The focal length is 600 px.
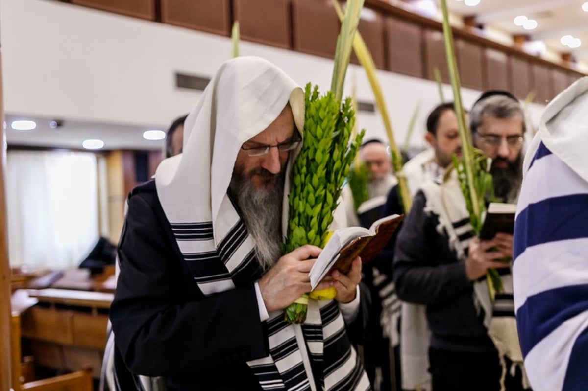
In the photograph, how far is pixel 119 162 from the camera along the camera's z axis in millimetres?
12586

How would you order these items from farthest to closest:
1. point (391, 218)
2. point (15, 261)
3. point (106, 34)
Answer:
point (15, 261), point (106, 34), point (391, 218)

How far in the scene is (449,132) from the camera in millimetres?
3176

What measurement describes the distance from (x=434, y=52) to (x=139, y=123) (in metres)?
7.49

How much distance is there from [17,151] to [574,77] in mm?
12552

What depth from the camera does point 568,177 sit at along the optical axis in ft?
3.37

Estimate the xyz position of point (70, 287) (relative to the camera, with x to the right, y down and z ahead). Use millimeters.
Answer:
(-2581, 1071, 6984)

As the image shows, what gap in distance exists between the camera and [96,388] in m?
4.47

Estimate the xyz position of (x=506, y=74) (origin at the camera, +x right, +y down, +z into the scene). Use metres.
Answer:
(5.33, -3.04, 15.12)

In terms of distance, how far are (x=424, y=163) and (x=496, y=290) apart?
88.8 inches

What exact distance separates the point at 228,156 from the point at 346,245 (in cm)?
41

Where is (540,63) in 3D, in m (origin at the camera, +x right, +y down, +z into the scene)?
(6.59, -3.52, 16.12)

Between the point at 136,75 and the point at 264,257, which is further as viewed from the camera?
the point at 136,75

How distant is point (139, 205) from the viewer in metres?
1.68

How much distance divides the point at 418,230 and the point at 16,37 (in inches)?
221

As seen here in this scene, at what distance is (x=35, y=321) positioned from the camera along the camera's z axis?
468cm

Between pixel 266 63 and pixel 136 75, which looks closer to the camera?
pixel 266 63

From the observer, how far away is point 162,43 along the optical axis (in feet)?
26.5

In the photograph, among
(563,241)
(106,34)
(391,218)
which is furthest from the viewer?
(106,34)

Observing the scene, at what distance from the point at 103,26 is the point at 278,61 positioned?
3.01 metres

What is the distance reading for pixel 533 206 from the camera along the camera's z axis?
106 cm

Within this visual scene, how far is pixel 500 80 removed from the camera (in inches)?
586

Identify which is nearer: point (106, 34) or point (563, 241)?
point (563, 241)
